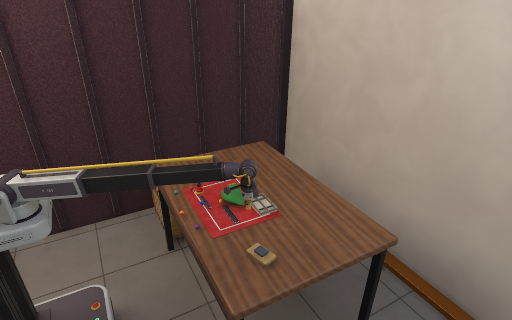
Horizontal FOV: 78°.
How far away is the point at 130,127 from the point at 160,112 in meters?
0.283

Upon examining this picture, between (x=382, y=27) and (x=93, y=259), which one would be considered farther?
(x=93, y=259)

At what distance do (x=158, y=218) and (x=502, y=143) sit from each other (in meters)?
2.664

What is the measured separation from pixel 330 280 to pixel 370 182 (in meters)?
0.837

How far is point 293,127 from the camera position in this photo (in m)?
3.391

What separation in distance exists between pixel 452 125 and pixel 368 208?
1008 mm

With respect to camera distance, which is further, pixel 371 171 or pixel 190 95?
pixel 190 95

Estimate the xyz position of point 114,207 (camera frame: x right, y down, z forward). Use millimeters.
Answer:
(-1304, 438, 2919)

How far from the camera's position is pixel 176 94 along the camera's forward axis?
279.7 centimetres

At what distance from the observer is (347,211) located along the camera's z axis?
71.84 inches

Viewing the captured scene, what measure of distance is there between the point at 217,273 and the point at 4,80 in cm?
202.9

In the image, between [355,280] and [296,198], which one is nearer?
[296,198]

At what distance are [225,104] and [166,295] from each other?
174.5cm

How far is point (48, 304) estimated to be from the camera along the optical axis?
6.105 ft

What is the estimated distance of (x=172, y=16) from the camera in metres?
2.524

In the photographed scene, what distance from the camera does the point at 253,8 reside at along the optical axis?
2.818m

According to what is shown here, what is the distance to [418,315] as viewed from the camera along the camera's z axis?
6.915 ft

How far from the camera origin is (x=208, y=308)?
213.7cm

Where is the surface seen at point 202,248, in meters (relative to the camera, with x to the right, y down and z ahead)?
(-0.260, 0.431, 1.542)

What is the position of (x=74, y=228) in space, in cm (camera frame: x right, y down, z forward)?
(-162.9, 61.5, 284.4)

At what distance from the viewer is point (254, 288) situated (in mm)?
1335

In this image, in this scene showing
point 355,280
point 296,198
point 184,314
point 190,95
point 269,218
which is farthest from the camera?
point 190,95

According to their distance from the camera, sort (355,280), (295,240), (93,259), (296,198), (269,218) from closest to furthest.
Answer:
(295,240) → (269,218) → (296,198) → (355,280) → (93,259)
